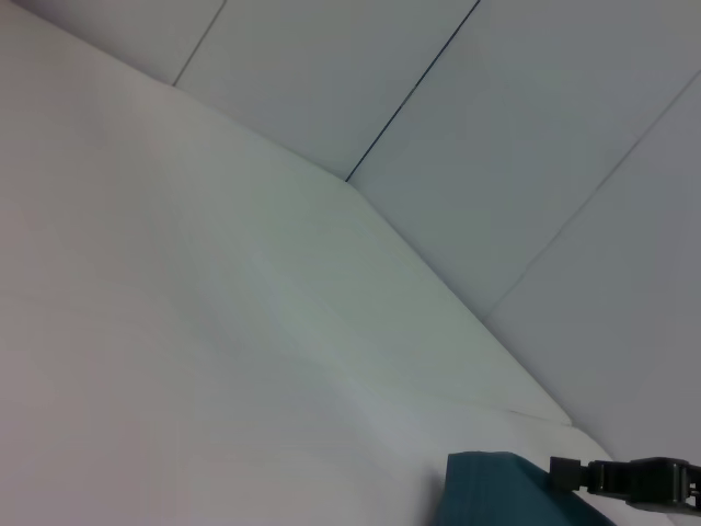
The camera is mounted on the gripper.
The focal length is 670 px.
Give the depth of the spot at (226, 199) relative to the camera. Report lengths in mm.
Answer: About 678 millimetres.
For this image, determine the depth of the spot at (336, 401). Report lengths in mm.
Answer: 462 millimetres, roughly.
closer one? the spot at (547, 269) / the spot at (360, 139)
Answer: It's the spot at (547, 269).
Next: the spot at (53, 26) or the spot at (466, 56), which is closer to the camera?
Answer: Pretty sure it's the spot at (53, 26).
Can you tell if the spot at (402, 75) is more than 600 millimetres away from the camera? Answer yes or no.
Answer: Yes.
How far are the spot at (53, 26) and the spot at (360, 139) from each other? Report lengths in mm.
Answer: 557 millimetres or so.
